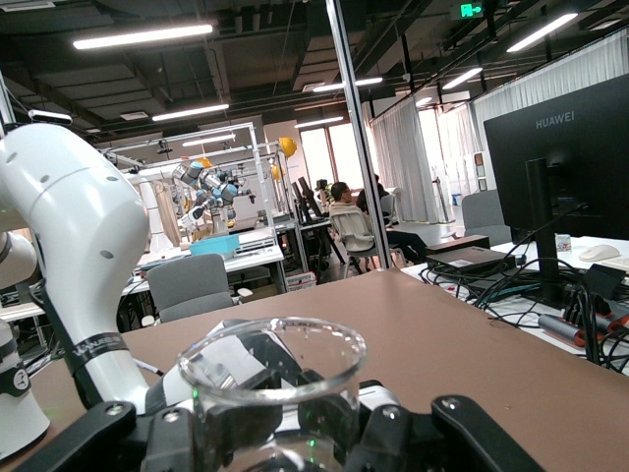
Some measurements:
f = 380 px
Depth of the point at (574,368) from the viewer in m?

0.587

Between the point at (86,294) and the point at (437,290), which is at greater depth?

point at (437,290)

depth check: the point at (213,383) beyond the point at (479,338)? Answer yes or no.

No.

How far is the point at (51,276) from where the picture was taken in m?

0.374

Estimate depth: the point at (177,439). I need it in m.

0.096

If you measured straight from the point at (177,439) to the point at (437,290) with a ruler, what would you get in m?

1.066

